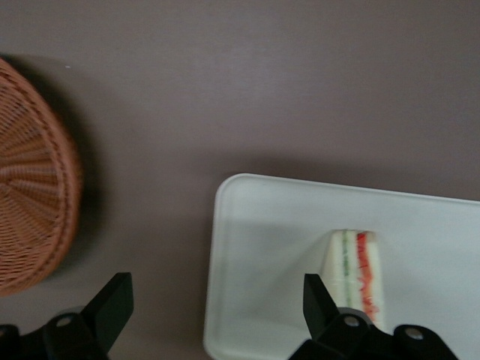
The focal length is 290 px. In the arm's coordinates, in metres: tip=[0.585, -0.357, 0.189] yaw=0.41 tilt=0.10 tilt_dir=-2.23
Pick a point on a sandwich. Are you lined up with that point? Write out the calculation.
Sandwich: at (353, 273)
Where the gripper would land: (244, 195)
Error right in the image ~ 0.120 m
Error up in the image ~ -0.077 m
Image right, in the arm's axes = (cos(yaw), sin(yaw)) = (cos(0.41), sin(0.41)) = (0.917, 0.399)
Image up, in the arm's axes = (-sin(yaw), cos(yaw)) = (-0.399, 0.917)
Move = error right * image right + error up * image up = 0.120 * (0.917, 0.399) + (-0.077) * (-0.399, 0.917) = (0.141, -0.023) m
New position = tip + move = (0.585, -0.357) + (0.141, -0.023) = (0.726, -0.380) m
Distance to move = sqrt(0.141**2 + (-0.023)**2) = 0.143 m
Lined up (within 0.02 m)? 0.143 >= 0.02, so no
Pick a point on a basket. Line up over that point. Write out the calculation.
Basket: at (33, 217)
Where the gripper would land: (244, 195)
Error right in the image ~ -0.263 m
Error up in the image ~ -0.028 m
Image right, in the arm's axes = (cos(yaw), sin(yaw)) = (cos(0.41), sin(0.41)) = (0.917, 0.399)
Image up, in the arm's axes = (-sin(yaw), cos(yaw)) = (-0.399, 0.917)
Move = error right * image right + error up * image up = -0.263 * (0.917, 0.399) + (-0.028) * (-0.399, 0.917) = (-0.230, -0.131) m
New position = tip + move = (0.585, -0.357) + (-0.230, -0.131) = (0.355, -0.488) m
Distance to move = sqrt((-0.230)**2 + (-0.131)**2) = 0.265 m
Lined up already (within 0.02 m)? 0.265 >= 0.02, so no
